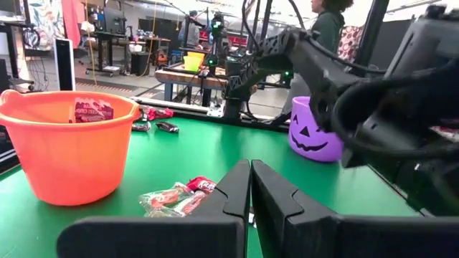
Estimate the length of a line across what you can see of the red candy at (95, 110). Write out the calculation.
Real span: about 6.1 cm
Endpoints: (74, 110), (113, 110)
Apparent span = 113 - 74 = 39 px
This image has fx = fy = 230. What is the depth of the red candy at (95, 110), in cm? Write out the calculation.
Distance = focal length * real span / apparent span = 230 * 6.1 / 39 = 36.0 cm
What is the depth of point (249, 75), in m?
0.61
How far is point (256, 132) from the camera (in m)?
0.71
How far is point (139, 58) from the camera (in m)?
5.20
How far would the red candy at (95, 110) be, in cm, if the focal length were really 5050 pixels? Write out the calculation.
Distance = focal length * real span / apparent span = 5050 * 6.1 / 39 = 789.9 cm
